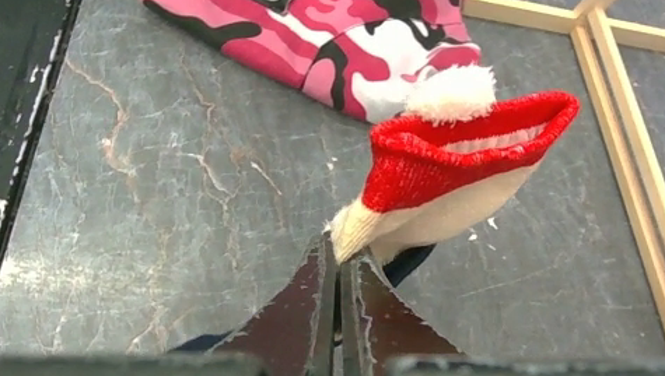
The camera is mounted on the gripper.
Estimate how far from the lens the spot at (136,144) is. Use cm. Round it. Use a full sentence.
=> Seen from the camera, the spot at (136,144) lies at a depth of 44 centimeters.
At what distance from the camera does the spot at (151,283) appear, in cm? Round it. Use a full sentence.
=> Seen from the camera, the spot at (151,283) lies at a depth of 40 centimeters.
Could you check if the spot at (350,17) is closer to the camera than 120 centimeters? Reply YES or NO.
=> YES.
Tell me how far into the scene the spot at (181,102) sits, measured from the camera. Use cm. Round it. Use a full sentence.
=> Looking through the camera, the spot at (181,102) is about 46 centimeters away.
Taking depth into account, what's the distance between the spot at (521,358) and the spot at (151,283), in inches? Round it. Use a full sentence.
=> The spot at (151,283) lies at a distance from the spot at (521,358) of about 11 inches.
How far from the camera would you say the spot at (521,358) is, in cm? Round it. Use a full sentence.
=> Measured from the camera, the spot at (521,358) is 45 centimeters away.
